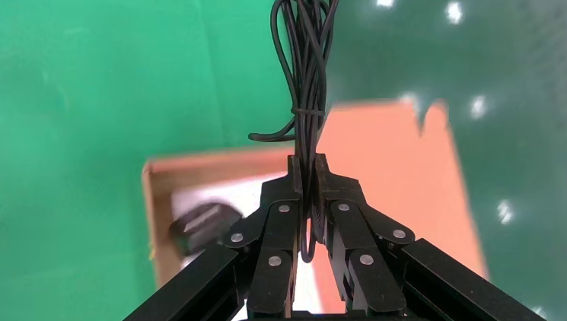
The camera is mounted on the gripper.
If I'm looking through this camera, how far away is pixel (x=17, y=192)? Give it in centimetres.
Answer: 27.9 centimetres
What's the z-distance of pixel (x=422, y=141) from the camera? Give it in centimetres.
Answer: 48.9 centimetres
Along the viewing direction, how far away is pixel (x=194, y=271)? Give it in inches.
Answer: 3.5 inches
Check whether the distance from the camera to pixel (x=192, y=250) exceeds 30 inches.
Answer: no
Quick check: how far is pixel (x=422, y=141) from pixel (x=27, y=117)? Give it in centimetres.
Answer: 47.5 centimetres
